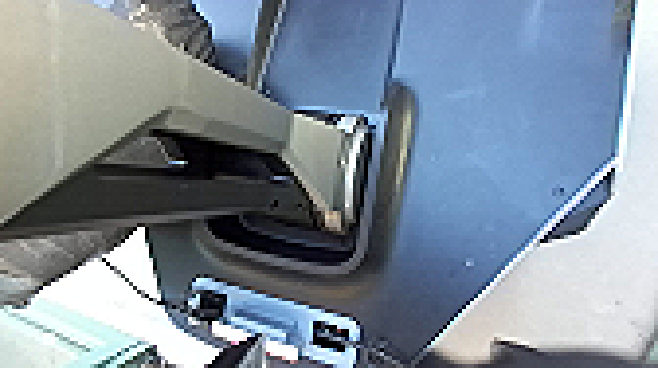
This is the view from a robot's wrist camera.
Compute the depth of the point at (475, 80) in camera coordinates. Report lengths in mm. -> 372
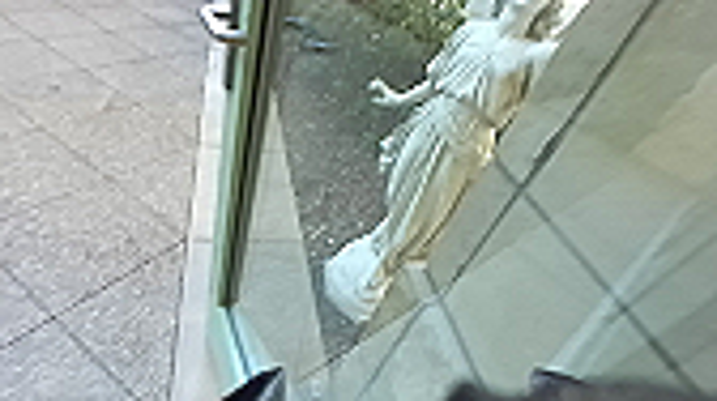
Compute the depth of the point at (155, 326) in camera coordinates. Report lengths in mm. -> 1277
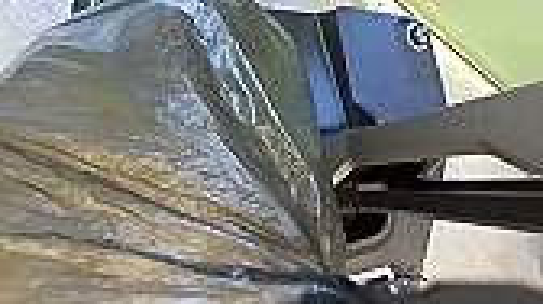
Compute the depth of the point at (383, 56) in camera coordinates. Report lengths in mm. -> 570
